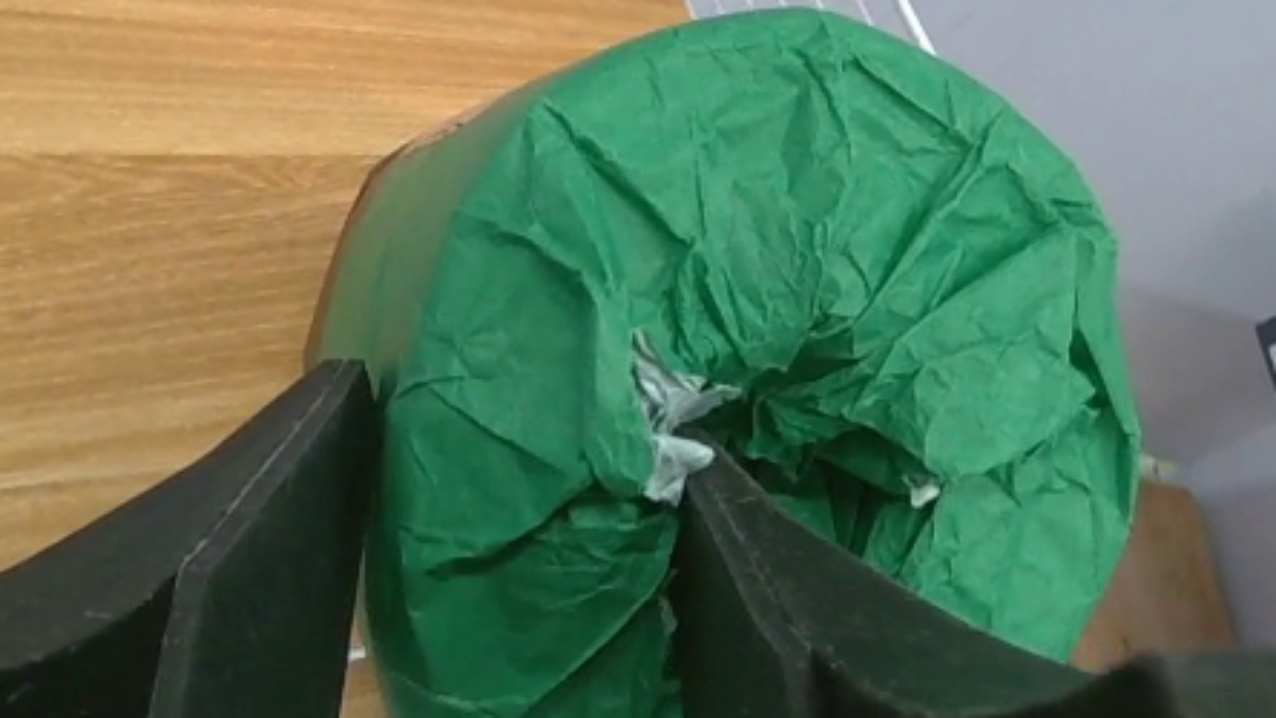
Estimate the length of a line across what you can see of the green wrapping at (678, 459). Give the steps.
Actual span ≈ 9.2 cm
Edges: (377, 516), (1126, 375)
Apparent span = √((1126 − 377)² + (516 − 375)²) = 762 px
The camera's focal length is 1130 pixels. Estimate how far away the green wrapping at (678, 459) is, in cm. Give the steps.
Depth = focal length × actual span / apparent span = 1130 × 9.2 / 762 = 13.6 cm
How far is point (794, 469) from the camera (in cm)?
13.8
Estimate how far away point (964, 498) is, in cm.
13.4
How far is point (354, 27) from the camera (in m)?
0.30
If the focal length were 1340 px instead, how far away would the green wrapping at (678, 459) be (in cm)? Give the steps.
Depth = focal length × actual span / apparent span = 1340 × 9.2 / 762 = 16.2 cm
